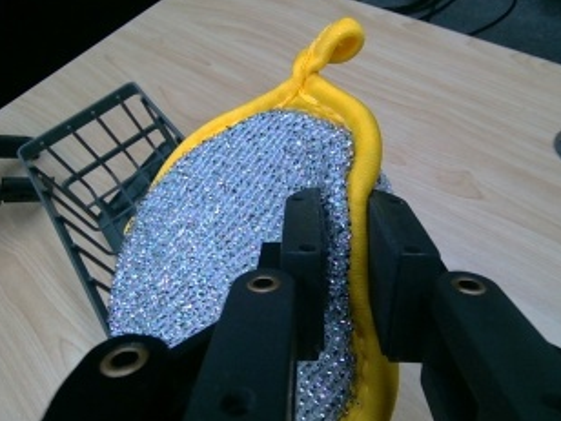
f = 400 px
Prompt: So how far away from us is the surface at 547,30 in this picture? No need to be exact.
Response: 125 cm

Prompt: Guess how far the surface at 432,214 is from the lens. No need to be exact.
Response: 30 cm

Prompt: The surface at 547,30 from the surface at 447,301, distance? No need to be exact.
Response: 159 cm

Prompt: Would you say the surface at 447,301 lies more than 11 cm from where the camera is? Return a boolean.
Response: False

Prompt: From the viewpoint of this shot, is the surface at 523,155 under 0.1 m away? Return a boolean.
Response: False

